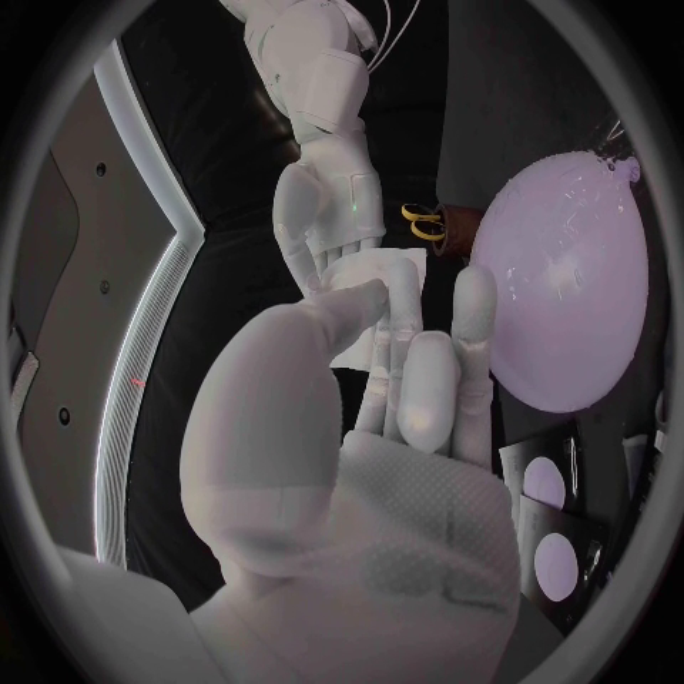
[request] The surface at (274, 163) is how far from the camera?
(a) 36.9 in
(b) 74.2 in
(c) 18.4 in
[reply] a
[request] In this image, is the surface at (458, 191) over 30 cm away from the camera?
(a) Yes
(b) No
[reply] a
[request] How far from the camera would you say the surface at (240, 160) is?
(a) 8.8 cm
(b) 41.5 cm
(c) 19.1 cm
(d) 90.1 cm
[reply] d
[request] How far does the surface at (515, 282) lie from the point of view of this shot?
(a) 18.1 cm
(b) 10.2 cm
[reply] b
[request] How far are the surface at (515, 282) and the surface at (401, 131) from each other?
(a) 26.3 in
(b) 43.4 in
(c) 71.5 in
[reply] b
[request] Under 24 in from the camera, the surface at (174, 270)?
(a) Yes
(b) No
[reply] b
